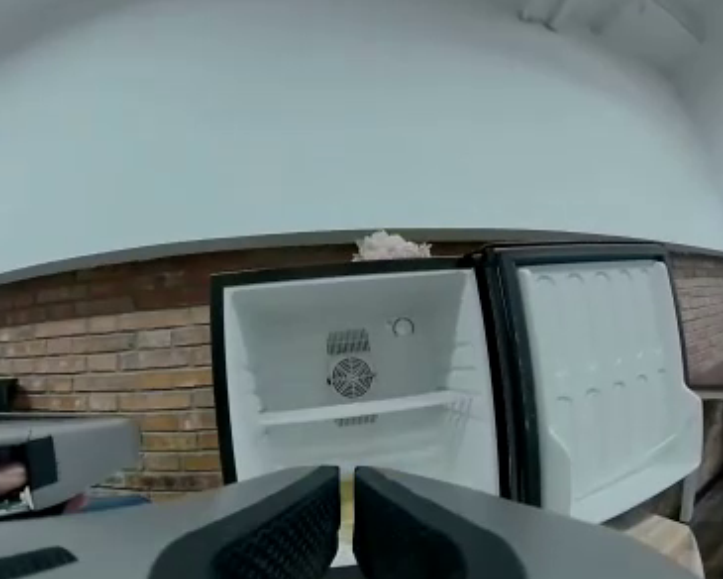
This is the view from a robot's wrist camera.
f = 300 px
Is the point at x=510, y=514 farther from the camera than the point at x=288, y=193?
A: Yes B: No
Answer: B: No
Find which of the point at x=492, y=449 and the point at x=343, y=395 lies farther from the camera.
A: the point at x=343, y=395 B: the point at x=492, y=449
Answer: A: the point at x=343, y=395
distance from camera to the point at x=399, y=248?
A: 9.9 inches B: 21.6 inches C: 102.1 inches D: 46.9 inches
Answer: B: 21.6 inches
If I'm looking through this camera, how far away is the point at x=377, y=415?
A: 16.4 inches B: 23.1 inches C: 11.7 inches
Answer: B: 23.1 inches
How far is the point at x=599, y=258 from me, looking through this camera?
A: 16.9 inches B: 57.3 inches C: 105.6 inches D: 31.1 inches
Answer: A: 16.9 inches
Please determine how far apart the point at x=599, y=258 and the point at x=399, y=248 are.
A: 13.7 inches B: 8.4 inches
Answer: A: 13.7 inches
how far is the point at x=510, y=514 from the point at x=343, y=395 in real life
A: 11.5 inches B: 6.2 inches C: 39.9 inches D: 21.4 inches
Answer: D: 21.4 inches
